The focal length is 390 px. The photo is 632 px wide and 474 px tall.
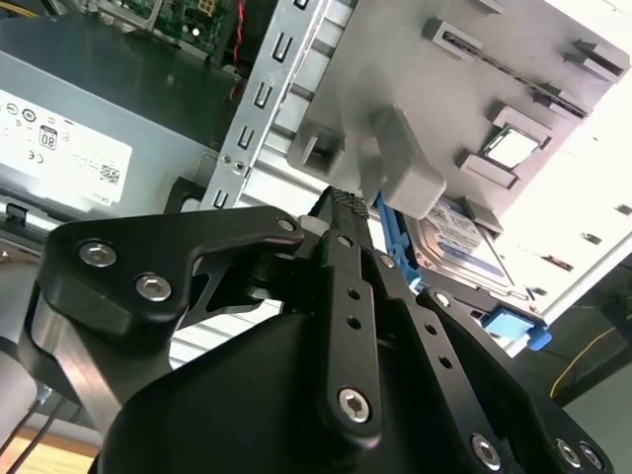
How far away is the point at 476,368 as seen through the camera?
0.10 meters

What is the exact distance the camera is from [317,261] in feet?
0.37

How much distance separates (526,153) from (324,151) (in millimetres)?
179

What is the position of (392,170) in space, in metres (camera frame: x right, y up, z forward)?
(0.048, 0.040, 0.242)

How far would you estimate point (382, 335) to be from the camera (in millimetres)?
103

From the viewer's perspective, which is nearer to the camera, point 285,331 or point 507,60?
point 285,331

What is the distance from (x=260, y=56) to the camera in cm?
16.6

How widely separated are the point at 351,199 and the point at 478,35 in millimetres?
228

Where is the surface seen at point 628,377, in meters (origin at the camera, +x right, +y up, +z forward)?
(1.300, -0.590, 1.602)

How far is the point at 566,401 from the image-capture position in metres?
1.79

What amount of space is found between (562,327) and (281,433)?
1849 millimetres

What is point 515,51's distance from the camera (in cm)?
30.9

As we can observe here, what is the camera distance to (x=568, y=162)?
36.5cm

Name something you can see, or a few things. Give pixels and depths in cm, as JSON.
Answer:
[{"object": "power supply", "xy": [59, 128], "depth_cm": 20.2}]

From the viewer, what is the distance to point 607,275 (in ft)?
4.60

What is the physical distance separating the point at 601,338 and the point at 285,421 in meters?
1.97

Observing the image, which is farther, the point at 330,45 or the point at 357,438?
the point at 330,45
